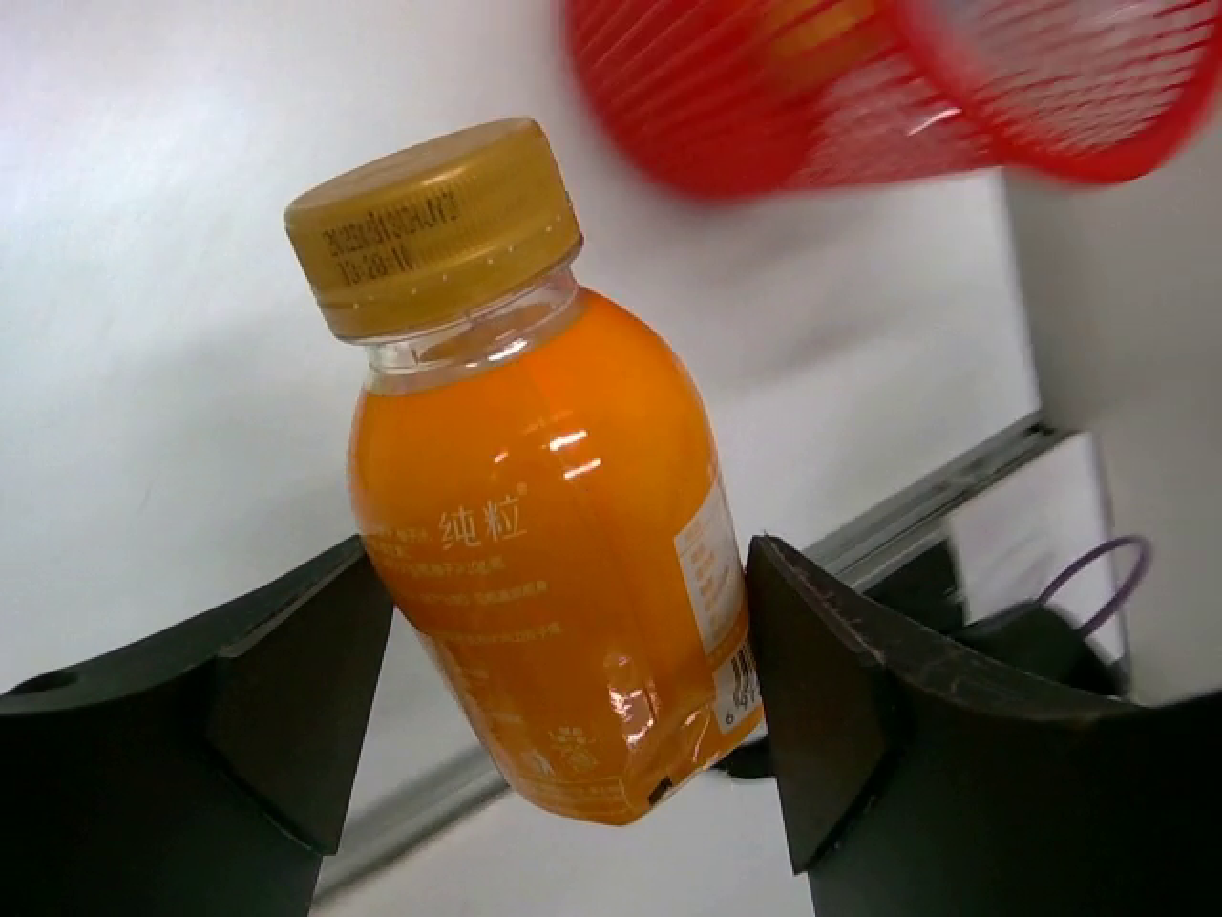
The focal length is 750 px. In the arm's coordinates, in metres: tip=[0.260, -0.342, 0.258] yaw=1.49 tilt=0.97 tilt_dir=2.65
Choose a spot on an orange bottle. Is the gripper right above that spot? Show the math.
Orange bottle: at (537, 554)
Spot straight below the gripper: (569, 549)
Gap right in the picture ≈ -0.027 m
Gap up in the picture ≈ 0.006 m
Picture right, in the arm's axes = (cos(yaw), sin(yaw)) = (cos(1.49), sin(1.49)) = (0.081, 0.997)
Picture up, in the arm's axes = (-sin(yaw), cos(yaw)) = (-0.997, 0.081)
Move = gap right * picture right + gap up * picture up = -0.027 * (0.081, 0.997) + 0.006 * (-0.997, 0.081) = (-0.008, -0.026) m
New position = tip + move = (0.260, -0.342) + (-0.008, -0.026) = (0.252, -0.368) m
Distance to move = sqrt((-0.008)^2 + (-0.026)^2) = 0.027 m
Lined up (within 0.02 m)? 0.027 >= 0.02, so no
